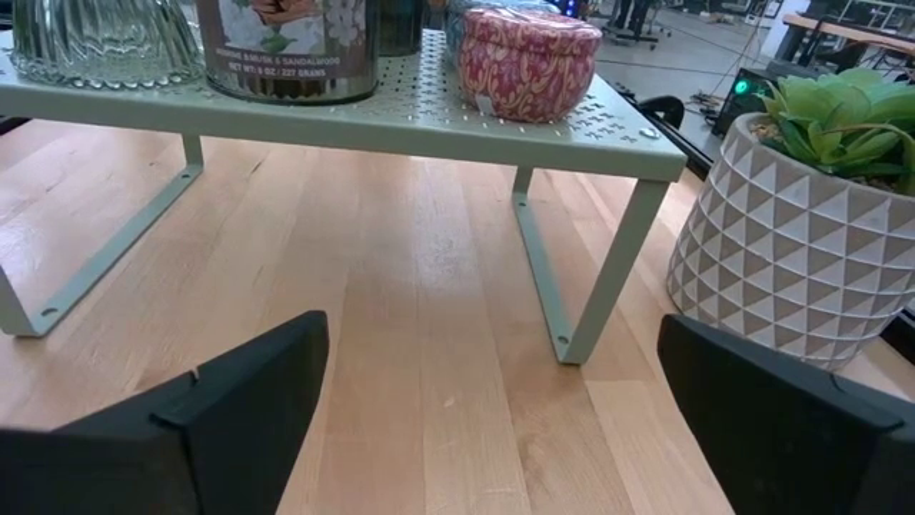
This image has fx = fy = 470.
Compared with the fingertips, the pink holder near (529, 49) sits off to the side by 18 millimetres right.
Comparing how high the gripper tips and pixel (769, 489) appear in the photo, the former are higher.
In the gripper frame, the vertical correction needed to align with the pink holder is 69 millimetres up.
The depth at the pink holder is 184 millimetres.
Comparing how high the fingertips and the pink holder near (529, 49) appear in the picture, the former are lower.
